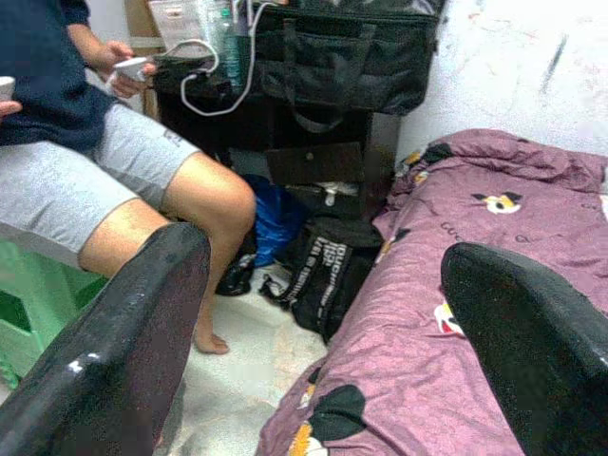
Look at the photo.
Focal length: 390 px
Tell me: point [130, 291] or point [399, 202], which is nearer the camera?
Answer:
Point [130, 291], I think.
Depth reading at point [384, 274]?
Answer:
The depth is 79.3cm.
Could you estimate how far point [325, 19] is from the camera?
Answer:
Its depth is about 89.4cm.
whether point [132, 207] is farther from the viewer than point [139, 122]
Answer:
no
